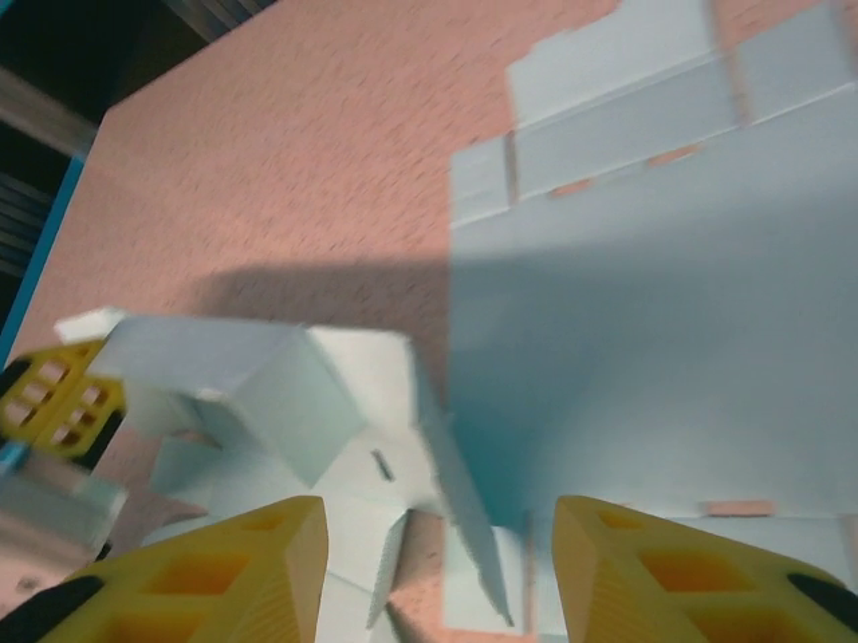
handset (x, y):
Can't see any handset.
